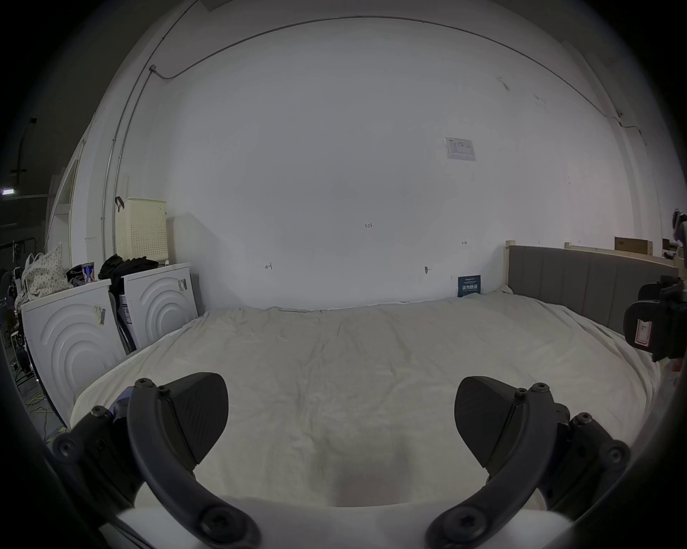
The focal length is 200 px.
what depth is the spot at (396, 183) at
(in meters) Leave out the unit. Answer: 1.115
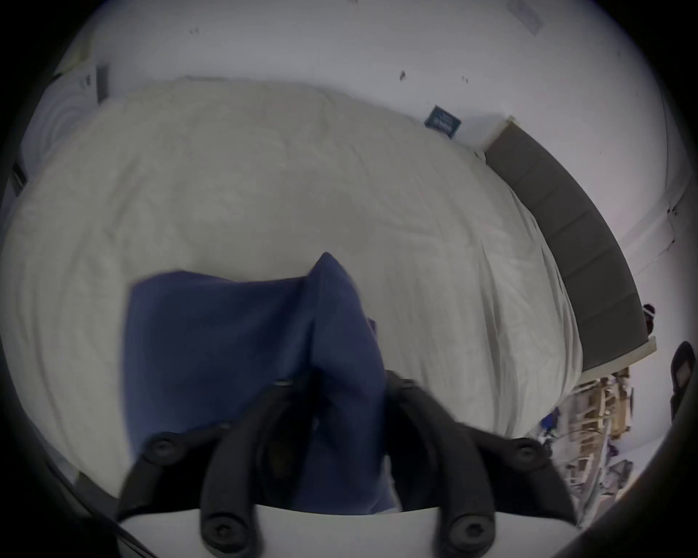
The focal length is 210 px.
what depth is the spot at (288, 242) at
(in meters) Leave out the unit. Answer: 0.201
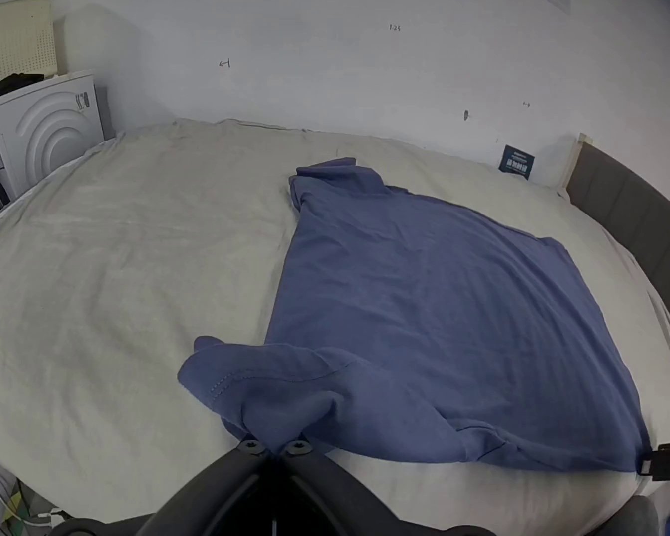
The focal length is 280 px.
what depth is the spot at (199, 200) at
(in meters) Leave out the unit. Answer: 0.434
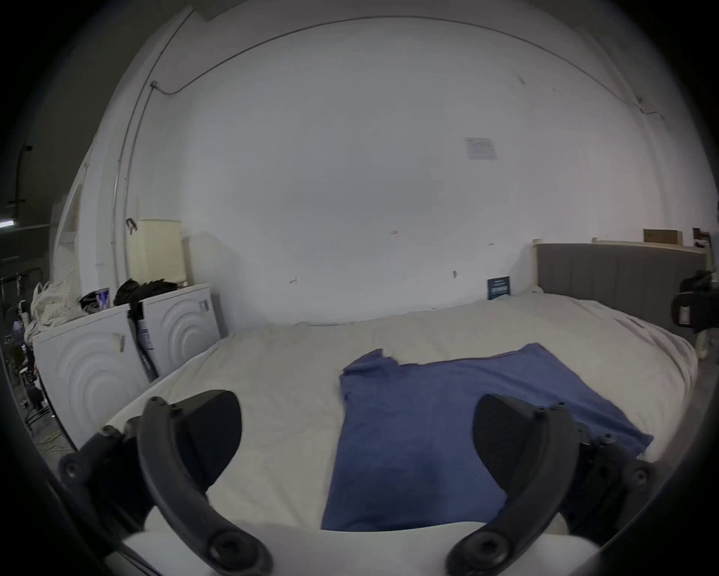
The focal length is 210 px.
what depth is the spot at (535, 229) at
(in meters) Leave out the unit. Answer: 1.096
